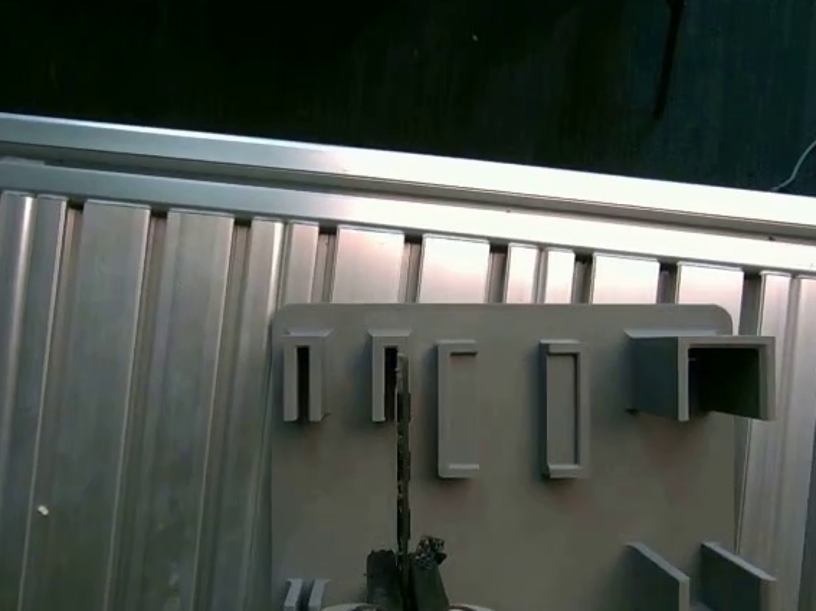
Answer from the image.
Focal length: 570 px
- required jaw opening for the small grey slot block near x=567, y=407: 0.8 in
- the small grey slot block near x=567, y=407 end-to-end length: 2.3 in
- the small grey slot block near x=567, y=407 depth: 9.6 in
